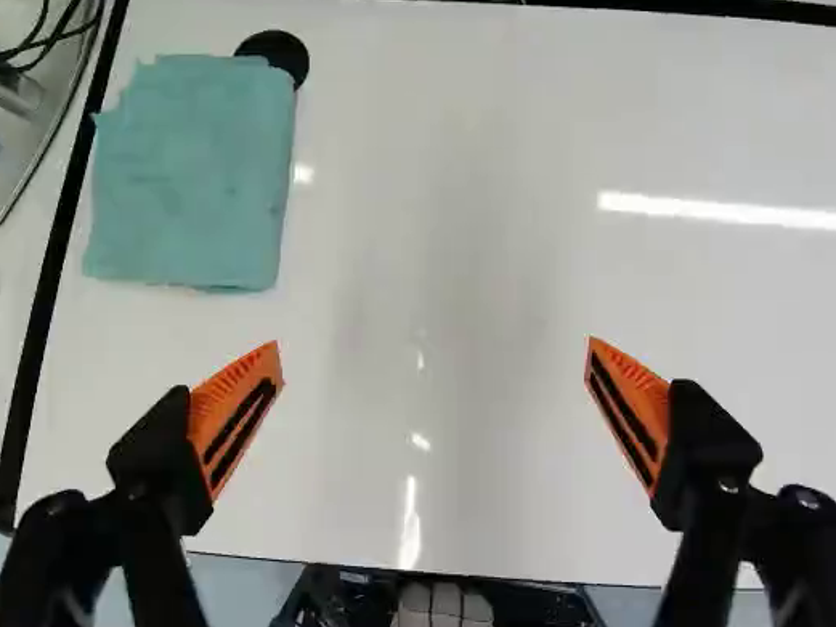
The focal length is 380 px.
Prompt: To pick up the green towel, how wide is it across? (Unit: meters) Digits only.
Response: 0.206

